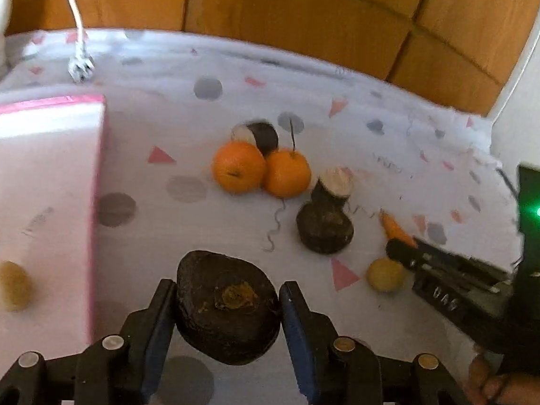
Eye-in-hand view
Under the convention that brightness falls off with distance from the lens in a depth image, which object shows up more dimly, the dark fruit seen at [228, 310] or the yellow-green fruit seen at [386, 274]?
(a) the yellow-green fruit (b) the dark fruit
(a)
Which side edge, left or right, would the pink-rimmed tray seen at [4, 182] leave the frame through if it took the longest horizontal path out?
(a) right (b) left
(a)
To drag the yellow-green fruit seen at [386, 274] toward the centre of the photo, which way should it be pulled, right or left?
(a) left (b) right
(a)
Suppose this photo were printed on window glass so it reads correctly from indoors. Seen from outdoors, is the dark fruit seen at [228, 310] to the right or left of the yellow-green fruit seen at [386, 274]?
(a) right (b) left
(a)
